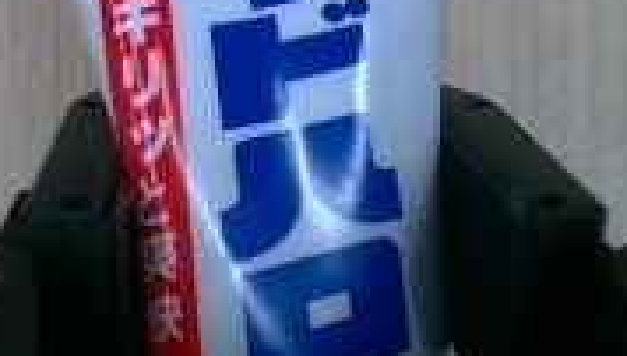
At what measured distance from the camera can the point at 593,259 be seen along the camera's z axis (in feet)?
0.24

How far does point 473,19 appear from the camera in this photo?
0.377 ft

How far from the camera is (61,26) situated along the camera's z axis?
107mm

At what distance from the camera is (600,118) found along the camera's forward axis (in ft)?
0.39

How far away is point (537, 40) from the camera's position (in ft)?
0.38

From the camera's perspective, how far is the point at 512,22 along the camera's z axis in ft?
0.38

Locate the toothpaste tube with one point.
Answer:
[280,103]

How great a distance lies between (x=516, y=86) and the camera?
0.12 meters
